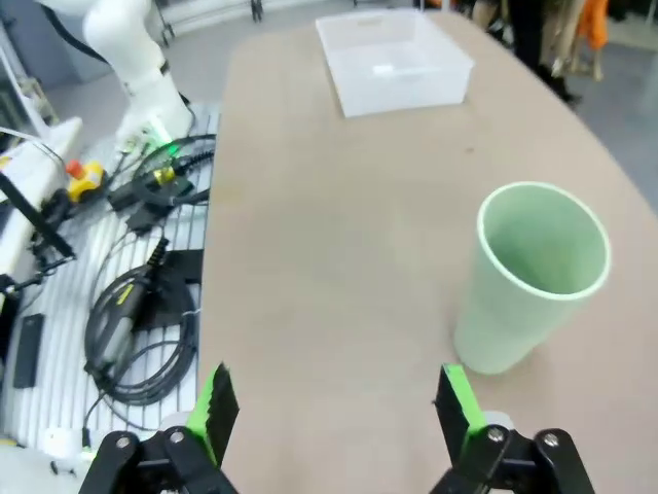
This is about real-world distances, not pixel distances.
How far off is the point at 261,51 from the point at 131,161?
0.376 meters

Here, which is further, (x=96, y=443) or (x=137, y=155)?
(x=137, y=155)

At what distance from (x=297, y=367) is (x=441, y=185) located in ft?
0.891

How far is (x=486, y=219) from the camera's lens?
0.220m

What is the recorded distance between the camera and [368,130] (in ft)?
1.680

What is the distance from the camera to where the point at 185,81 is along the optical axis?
8.090ft

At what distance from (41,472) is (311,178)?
467mm

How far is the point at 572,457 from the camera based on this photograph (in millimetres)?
73

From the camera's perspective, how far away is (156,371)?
49.6 cm

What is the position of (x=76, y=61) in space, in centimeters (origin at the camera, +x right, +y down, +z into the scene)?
(-267.8, -211.9, 287.0)

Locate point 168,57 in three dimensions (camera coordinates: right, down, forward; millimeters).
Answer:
(-1516, -1912, 2891)

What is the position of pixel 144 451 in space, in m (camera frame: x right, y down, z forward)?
(-0.052, 0.052, 0.086)

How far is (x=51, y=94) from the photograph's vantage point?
10.375 ft

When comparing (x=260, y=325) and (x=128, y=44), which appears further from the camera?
(x=128, y=44)

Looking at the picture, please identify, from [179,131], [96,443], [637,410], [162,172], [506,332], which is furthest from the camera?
[179,131]

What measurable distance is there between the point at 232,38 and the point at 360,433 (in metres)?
3.458

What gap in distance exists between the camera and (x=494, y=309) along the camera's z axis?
0.690 feet

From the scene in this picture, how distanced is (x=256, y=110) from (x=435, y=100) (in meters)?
0.290

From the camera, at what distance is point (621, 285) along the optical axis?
327 mm

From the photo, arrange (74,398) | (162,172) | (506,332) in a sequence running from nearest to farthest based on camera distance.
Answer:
(506,332)
(74,398)
(162,172)

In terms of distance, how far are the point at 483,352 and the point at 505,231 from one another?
0.093 metres

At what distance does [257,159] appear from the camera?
0.505 m

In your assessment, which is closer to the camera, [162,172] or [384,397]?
[384,397]
